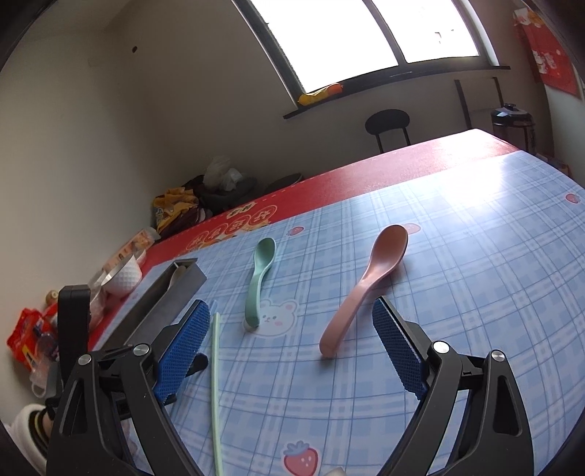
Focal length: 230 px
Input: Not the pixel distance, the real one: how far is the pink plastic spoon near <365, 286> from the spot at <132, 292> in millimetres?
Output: 619 mm
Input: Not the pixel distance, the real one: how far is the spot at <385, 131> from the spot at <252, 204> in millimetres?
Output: 842 mm
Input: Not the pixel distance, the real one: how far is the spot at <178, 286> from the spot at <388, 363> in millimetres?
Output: 306 mm
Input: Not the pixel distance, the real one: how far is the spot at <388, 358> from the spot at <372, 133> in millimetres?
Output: 1156 mm
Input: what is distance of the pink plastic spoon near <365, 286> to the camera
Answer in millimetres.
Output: 180 mm
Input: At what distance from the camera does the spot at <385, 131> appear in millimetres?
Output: 982 mm
